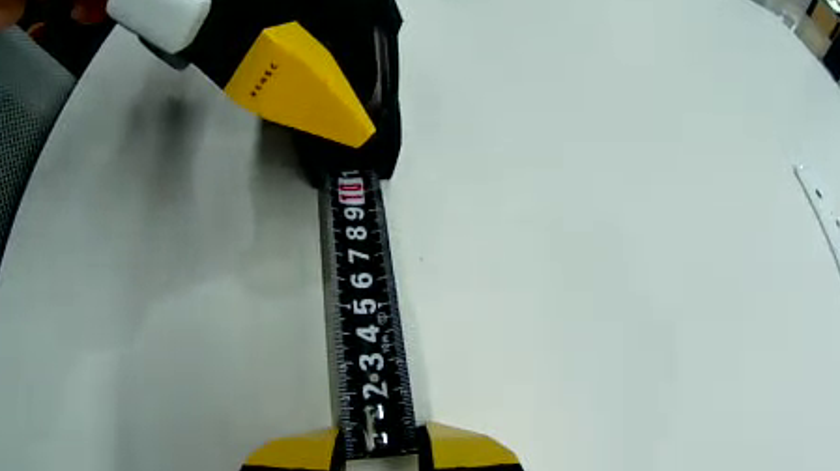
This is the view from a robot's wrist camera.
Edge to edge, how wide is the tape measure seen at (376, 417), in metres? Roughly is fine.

0.02 metres

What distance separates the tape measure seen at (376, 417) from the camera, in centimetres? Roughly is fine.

11 centimetres

